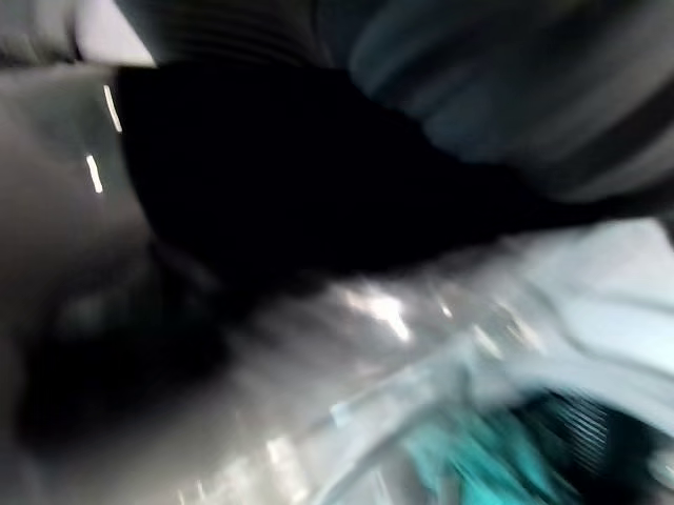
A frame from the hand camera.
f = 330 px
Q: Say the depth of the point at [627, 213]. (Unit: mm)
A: About 81mm.
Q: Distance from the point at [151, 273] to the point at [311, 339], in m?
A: Roughly 0.053m.
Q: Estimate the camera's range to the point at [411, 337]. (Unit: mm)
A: The depth is 104mm.
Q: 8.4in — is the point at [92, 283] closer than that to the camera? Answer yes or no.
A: Yes
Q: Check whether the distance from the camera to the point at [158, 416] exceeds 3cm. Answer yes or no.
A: Yes
